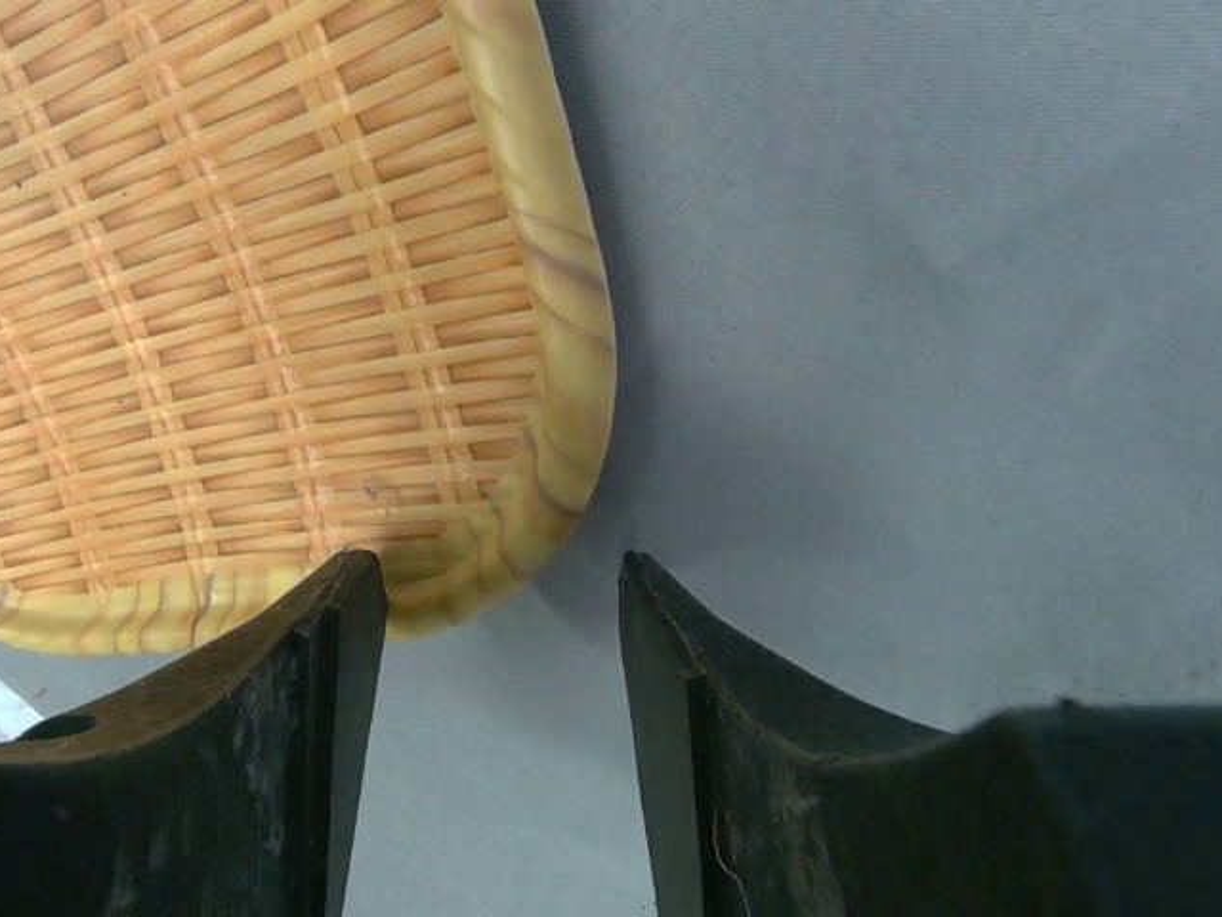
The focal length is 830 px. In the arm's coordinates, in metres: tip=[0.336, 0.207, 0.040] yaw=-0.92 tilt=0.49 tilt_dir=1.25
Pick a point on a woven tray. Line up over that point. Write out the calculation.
Woven tray: pixel (167, 323)
Where the gripper would land: (500, 565)
Offset right in the picture: about -0.065 m
Offset up in the picture: about 0.038 m
Picture right, in the arm's axes = (cos(yaw), sin(yaw)) = (cos(-0.92), sin(-0.92)) = (0.606, -0.796)
Picture up, in the arm's axes = (-sin(yaw), cos(yaw)) = (0.796, 0.606)
Move = offset right * picture right + offset up * picture up = -0.065 * (0.606, -0.796) + 0.038 * (0.796, 0.606) = (-0.009, 0.075) m
New position = tip + move = (0.336, 0.207) + (-0.009, 0.075) = (0.327, 0.282) m
Distance to move = sqrt((-0.009)^2 + 0.075^2) = 0.076 m
Lined up already (within 0.02 m)? 0.076 >= 0.02, so no
